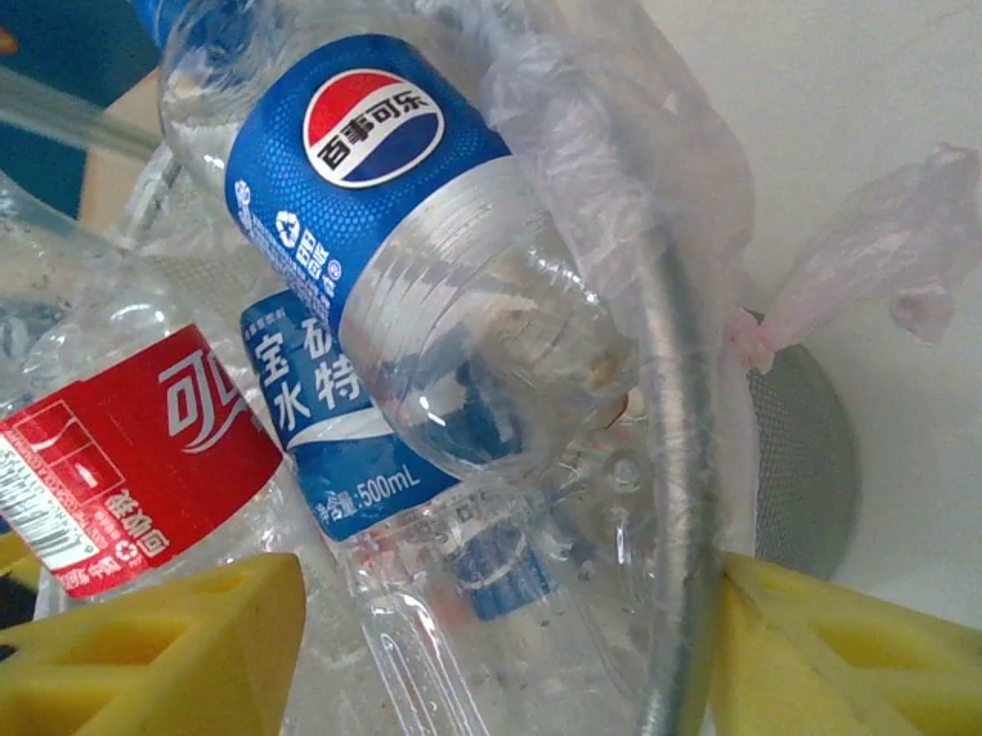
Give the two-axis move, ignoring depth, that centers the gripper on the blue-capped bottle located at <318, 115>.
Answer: Left by 34 millimeters; up by 64 millimeters.
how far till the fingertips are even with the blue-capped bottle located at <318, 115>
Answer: 53 millimeters.
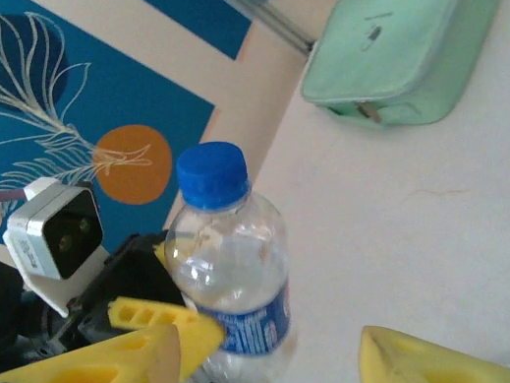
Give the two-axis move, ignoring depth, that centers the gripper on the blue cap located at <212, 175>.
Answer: Left by 23 millimeters; up by 13 millimeters.
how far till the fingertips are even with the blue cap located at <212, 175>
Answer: 76 millimeters.
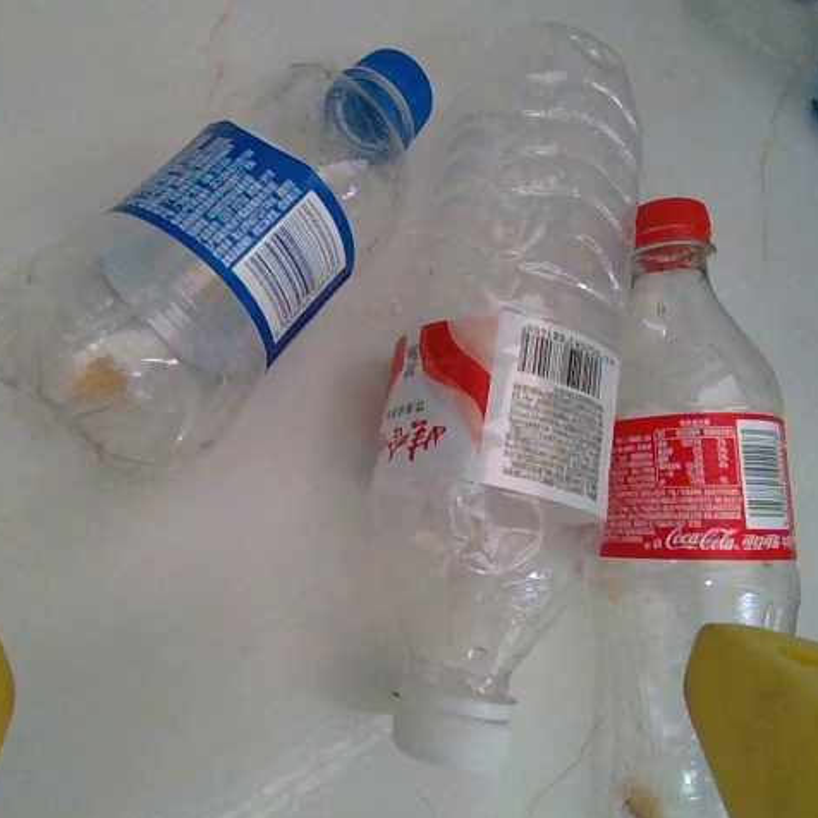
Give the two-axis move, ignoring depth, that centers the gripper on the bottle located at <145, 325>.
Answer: Left by 45 millimeters; up by 24 millimeters.
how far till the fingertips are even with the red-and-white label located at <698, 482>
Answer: 108 millimeters.
